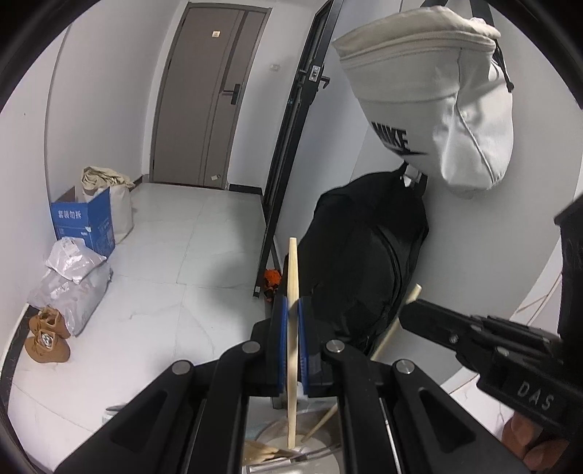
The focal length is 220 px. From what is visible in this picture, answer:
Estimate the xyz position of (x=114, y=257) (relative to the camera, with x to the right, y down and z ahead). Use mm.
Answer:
(-982, 50, 966)

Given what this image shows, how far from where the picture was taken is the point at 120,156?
1292 mm

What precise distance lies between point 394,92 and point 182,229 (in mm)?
1489

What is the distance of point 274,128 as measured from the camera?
1.942 metres

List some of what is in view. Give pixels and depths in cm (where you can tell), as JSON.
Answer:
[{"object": "black backpack", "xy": [368, 270], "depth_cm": 29.2}, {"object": "steel container", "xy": [321, 452]}, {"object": "white bag", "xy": [437, 91], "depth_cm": 12.9}, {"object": "pale wooden chopstick", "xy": [292, 277]}, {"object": "black stand pole", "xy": [288, 139]}, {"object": "blue box", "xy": [84, 222]}]

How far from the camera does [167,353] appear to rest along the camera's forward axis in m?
0.678

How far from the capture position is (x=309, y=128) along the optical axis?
989 mm

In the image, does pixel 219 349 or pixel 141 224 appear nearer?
pixel 219 349

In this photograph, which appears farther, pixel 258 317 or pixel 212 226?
pixel 212 226

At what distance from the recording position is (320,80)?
580 mm

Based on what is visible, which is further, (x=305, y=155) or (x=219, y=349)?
(x=305, y=155)

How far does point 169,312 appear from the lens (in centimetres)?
83.8

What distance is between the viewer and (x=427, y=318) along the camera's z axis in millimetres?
104

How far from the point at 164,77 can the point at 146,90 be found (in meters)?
0.225

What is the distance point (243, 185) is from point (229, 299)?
4.989 ft

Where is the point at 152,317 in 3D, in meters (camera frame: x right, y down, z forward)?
(-0.580, 0.288, 0.782)

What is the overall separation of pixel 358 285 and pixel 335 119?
683 millimetres

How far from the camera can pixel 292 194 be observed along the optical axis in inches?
45.30
